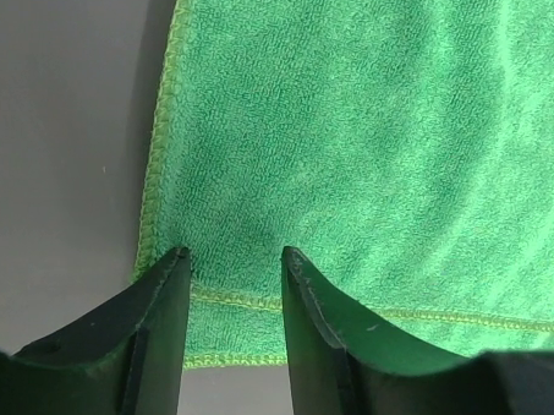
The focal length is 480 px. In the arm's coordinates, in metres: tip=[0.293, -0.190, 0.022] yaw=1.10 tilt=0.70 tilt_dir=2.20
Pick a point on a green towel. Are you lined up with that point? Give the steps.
Green towel: at (388, 92)
Spot straight below the gripper: (224, 250)
Offset right in the image ≈ 0.058 m
Offset up in the image ≈ 0.050 m
Image right, in the arm's axes = (cos(yaw), sin(yaw)) = (cos(1.10), sin(1.10)) = (0.454, 0.891)
Image up, in the arm's axes = (-sin(yaw), cos(yaw)) = (-0.891, 0.454)
Move = offset right * image right + offset up * image up = 0.058 * (0.454, 0.891) + 0.050 * (-0.891, 0.454) = (-0.018, 0.074) m
Goal = tip + move = (0.293, -0.190) + (-0.018, 0.074) = (0.275, -0.116) m
Distance to move = sqrt((-0.018)^2 + 0.074^2) = 0.076 m
Lined up (within 0.02 m)? 0.076 >= 0.02, so no
